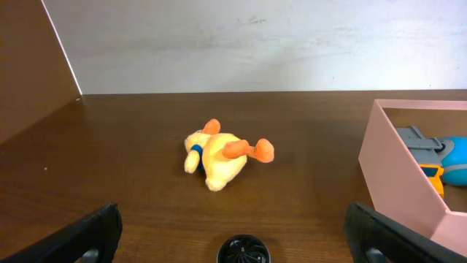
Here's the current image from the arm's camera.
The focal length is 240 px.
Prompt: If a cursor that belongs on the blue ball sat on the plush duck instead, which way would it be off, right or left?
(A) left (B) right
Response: A

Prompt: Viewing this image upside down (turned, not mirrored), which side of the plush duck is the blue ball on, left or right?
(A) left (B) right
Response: A

